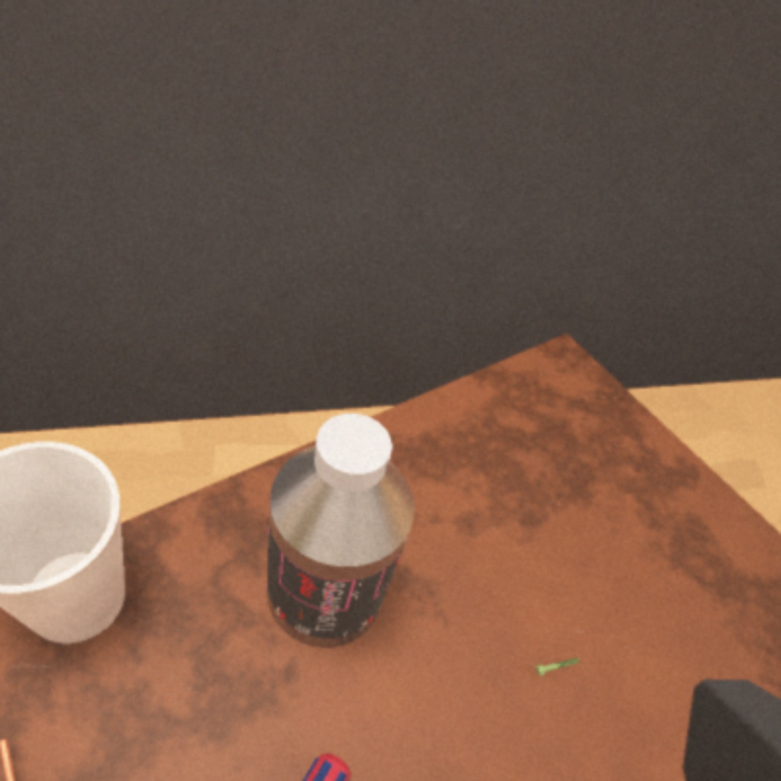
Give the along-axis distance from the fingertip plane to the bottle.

I'd say 18.2 centimetres.

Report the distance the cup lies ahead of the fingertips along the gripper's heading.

About 25.9 centimetres, forward only.

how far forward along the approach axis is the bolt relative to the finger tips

Looks like 24.9 centimetres.

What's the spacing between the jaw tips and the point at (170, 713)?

It measures 27.2 centimetres.

